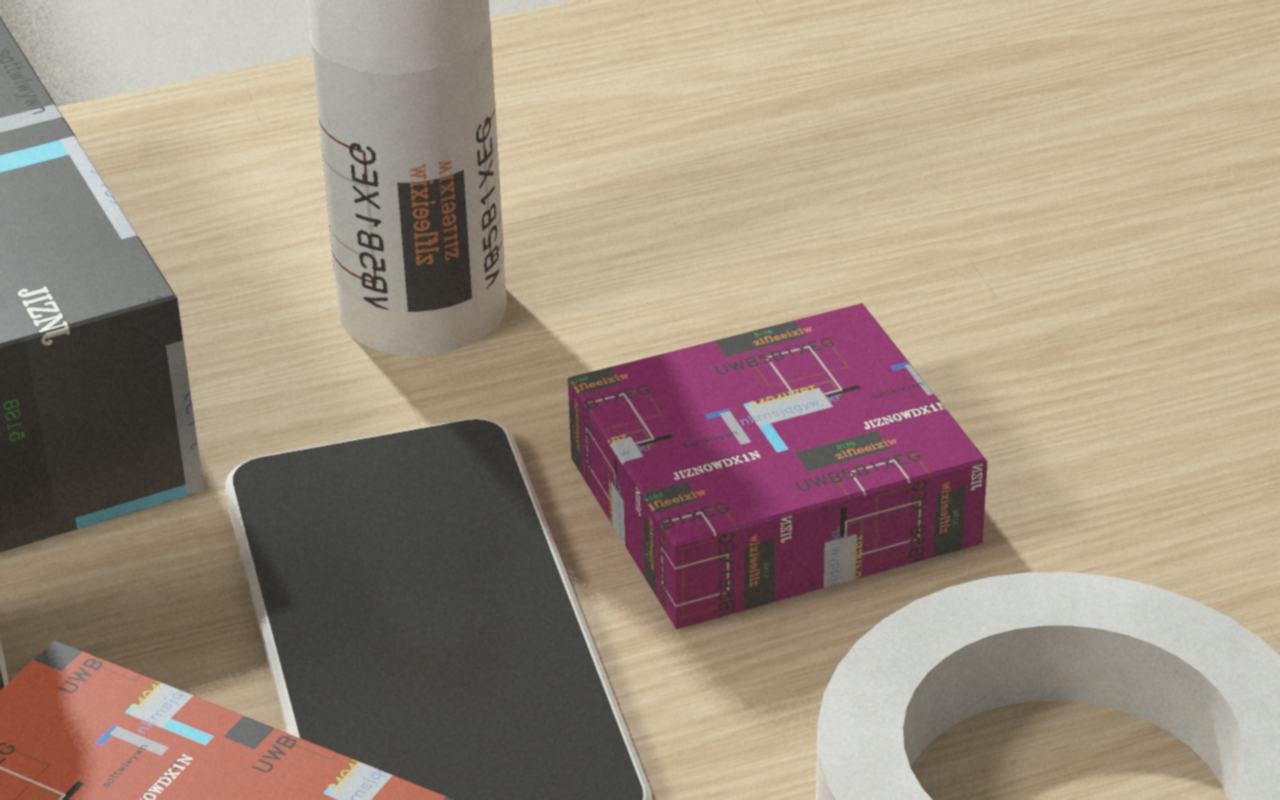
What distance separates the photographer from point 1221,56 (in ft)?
3.174

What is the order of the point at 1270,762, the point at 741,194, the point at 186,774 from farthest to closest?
the point at 741,194
the point at 1270,762
the point at 186,774

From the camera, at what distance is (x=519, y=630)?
2.449ft

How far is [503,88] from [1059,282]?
0.195 metres

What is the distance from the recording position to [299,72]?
3.188 feet

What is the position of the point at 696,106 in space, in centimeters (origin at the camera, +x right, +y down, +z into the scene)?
(1.7, -9.1, 95.1)

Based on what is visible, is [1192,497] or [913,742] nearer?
[913,742]

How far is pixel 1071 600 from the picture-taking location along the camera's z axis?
0.727 metres

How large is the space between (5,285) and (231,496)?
3.09 inches

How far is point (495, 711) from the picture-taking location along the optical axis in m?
0.724

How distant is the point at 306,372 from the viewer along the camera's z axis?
2.774 ft

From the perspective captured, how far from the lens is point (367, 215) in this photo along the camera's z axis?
0.825 m

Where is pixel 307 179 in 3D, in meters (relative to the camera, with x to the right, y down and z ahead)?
(-0.100, -0.066, 0.922)

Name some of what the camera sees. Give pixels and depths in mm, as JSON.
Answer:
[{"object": "box", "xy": [775, 463], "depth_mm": 764}]

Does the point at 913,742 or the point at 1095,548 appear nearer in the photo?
the point at 913,742

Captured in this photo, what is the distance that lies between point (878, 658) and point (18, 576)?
0.223 m

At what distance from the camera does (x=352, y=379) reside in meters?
0.842
